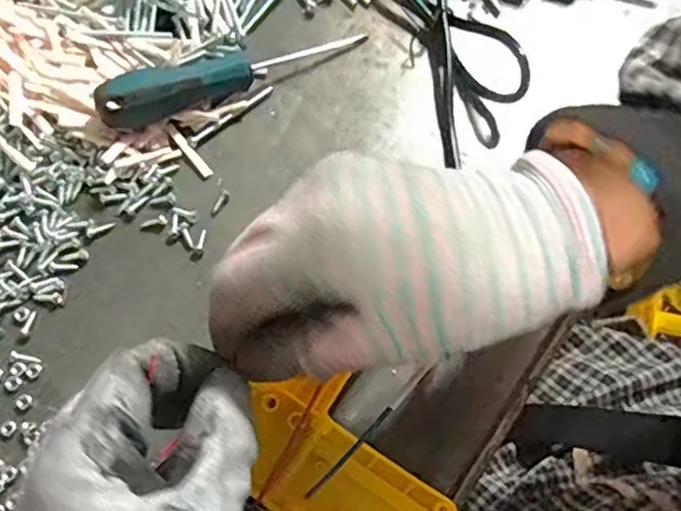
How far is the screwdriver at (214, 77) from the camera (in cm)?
36.5
